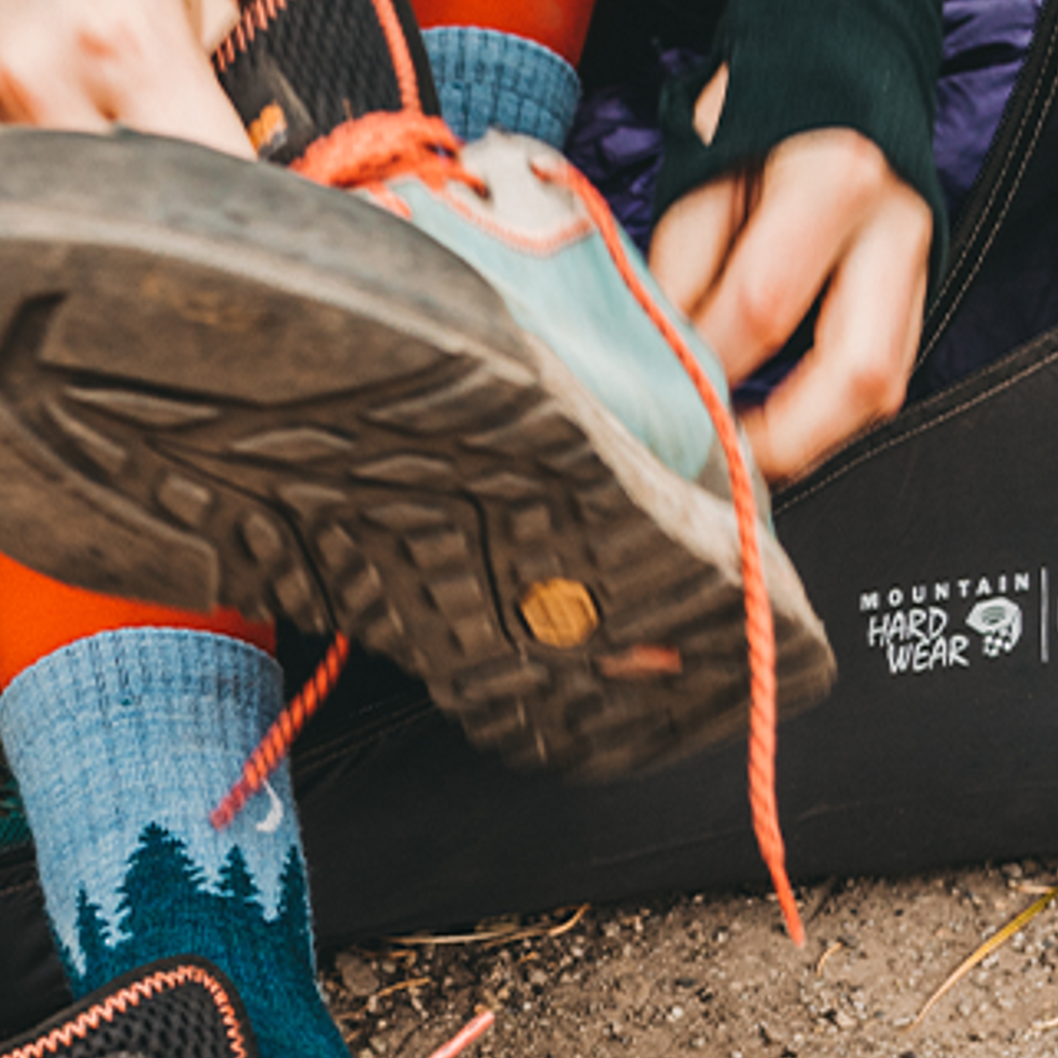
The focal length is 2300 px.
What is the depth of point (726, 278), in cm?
60.2
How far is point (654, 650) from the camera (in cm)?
52.1
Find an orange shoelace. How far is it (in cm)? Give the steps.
Pixel: (446, 166)
Opposite edges: (400, 113), (795, 937)
Span in pixels = √((795 - 400)² + (937 - 113)²) = 914 px
Real span ≈ 20.5 cm
Distance = focal length × real span / span in pixels = 2300 × 20.5 / 914 = 51.6 cm
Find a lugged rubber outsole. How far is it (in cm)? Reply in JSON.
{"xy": [294, 440], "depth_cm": 47.9}
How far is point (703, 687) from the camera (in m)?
0.531
